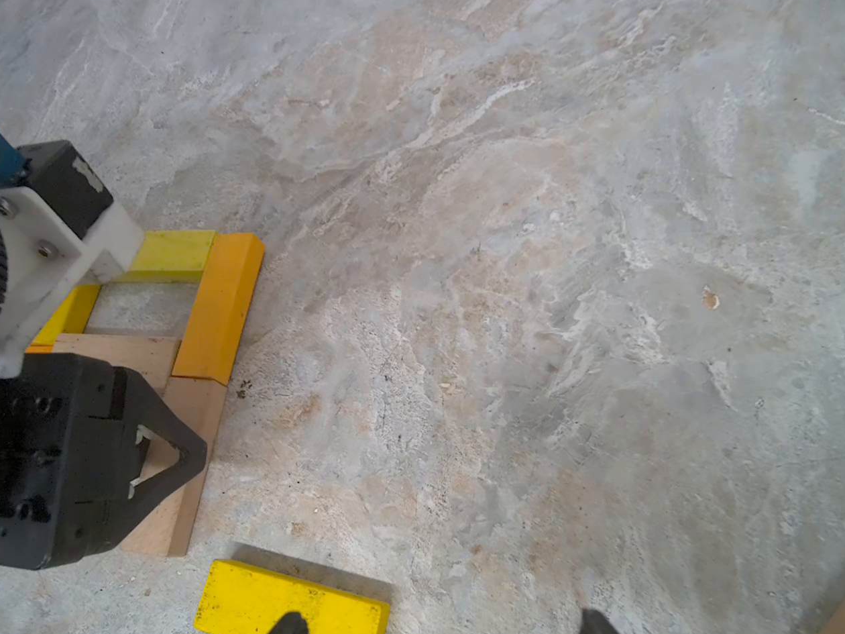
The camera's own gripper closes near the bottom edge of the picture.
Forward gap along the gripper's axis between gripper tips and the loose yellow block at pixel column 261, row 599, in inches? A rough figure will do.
3 inches in the pointing direction.
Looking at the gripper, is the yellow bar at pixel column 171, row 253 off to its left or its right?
My answer: left.
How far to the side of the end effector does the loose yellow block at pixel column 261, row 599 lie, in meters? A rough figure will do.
For the loose yellow block at pixel column 261, row 599: 0.08 meters left.
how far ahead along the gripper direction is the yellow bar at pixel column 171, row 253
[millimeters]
238 millimeters ahead.
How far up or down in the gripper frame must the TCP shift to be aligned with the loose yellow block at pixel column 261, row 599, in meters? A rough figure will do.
The TCP, moving up or down in the tool frame to center on the loose yellow block at pixel column 261, row 599, needs to go 0.10 meters down.
